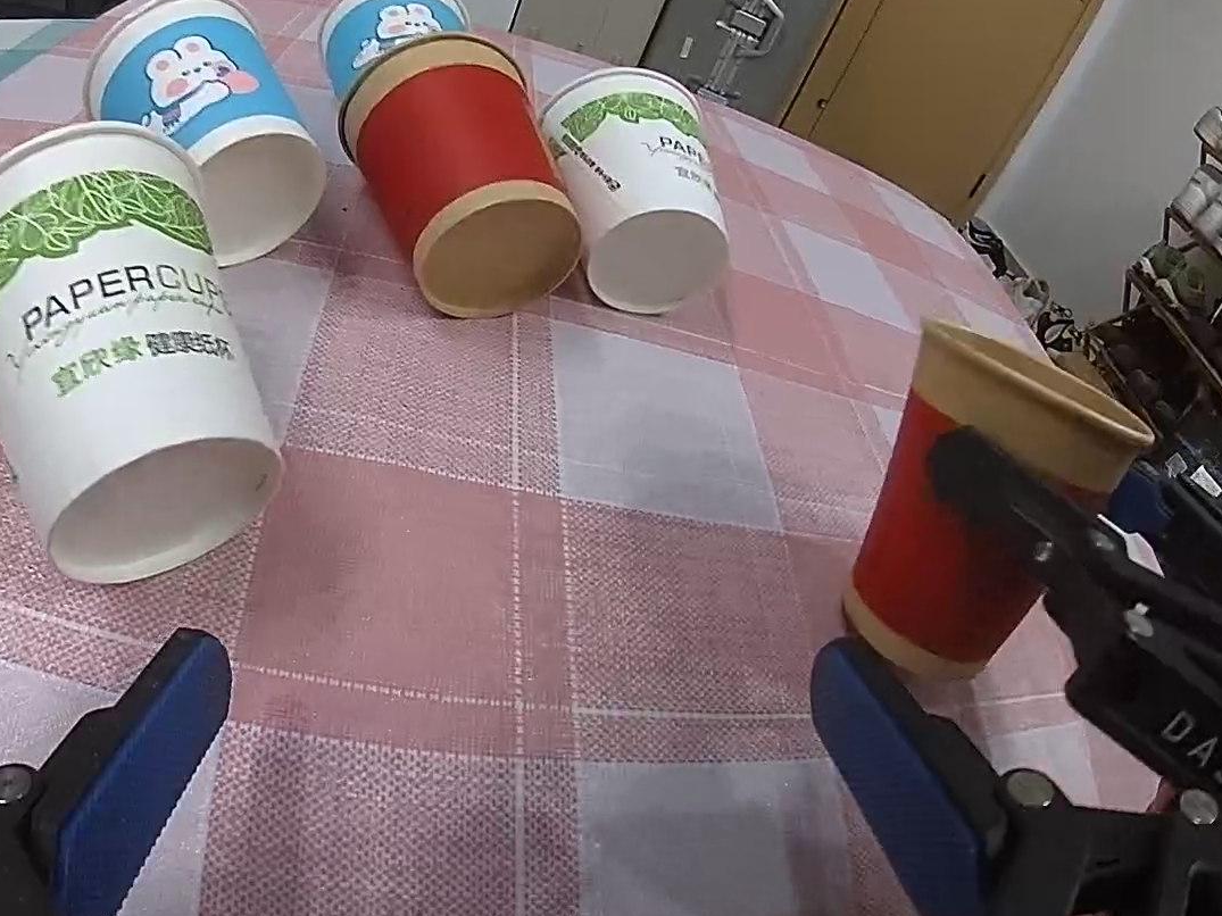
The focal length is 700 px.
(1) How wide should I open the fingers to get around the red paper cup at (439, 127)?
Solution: 5.7 cm
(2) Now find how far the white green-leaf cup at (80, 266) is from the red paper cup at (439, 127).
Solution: 12.9 cm
